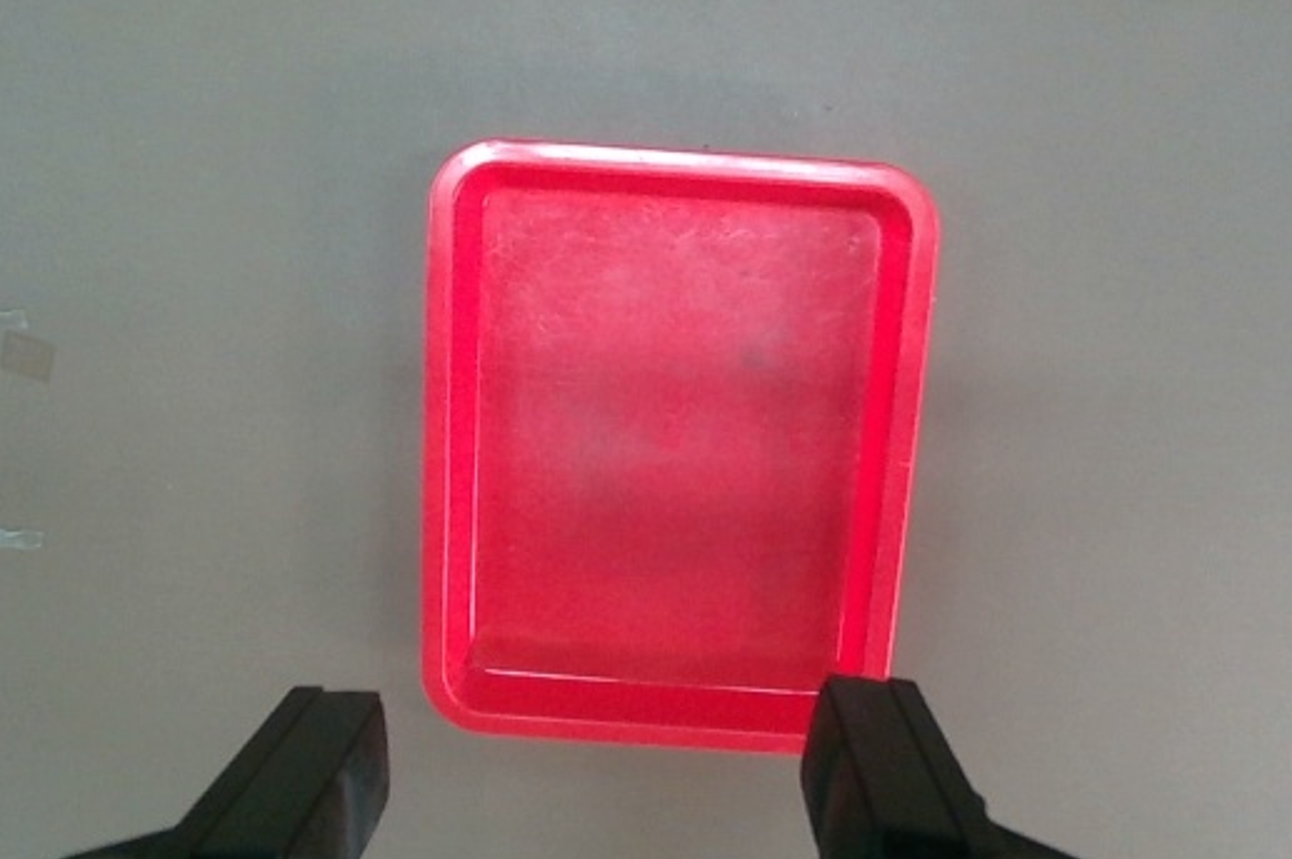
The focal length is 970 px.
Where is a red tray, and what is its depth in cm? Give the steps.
Pixel: (678, 340)
Edge pixels: (650, 743), (687, 155)
Apparent span = sqrt((687 - 650)**2 + (743 - 155)**2) = 589 px
Physical span ~ 32.9 cm
Depth = focal length * physical span / apparent span = 970 * 32.9 / 589 = 54.2 cm
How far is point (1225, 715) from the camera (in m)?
0.575
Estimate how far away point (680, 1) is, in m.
0.506
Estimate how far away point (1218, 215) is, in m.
0.520
